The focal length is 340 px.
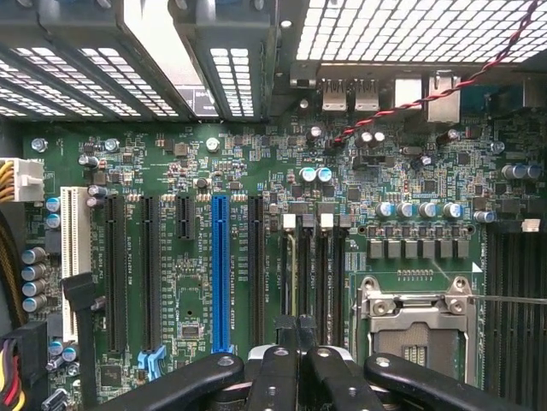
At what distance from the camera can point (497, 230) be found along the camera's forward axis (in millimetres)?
195

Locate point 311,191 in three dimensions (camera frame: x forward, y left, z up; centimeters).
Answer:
(20.1, -2.3, 1.1)

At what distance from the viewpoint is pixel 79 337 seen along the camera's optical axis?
18.3 cm

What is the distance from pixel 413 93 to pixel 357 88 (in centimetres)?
2.9

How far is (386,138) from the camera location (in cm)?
20.1

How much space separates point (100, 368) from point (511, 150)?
0.927 feet

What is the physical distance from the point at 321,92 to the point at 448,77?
65 mm

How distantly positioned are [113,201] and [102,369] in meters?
0.102

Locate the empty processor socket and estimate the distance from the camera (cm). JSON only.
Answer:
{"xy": [420, 329], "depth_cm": 20.1}

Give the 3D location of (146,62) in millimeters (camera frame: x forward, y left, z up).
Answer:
(113, 43, 50)

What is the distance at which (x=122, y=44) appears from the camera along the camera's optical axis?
0.327 ft

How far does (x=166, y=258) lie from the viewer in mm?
200

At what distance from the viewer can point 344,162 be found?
0.659 feet

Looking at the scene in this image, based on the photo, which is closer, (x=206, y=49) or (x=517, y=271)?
(x=206, y=49)

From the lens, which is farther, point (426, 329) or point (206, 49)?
point (426, 329)

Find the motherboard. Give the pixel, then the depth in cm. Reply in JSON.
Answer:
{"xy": [256, 171], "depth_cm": 20.0}

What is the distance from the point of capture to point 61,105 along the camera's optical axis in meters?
0.163

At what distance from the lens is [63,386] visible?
0.200m

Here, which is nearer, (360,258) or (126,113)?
(126,113)
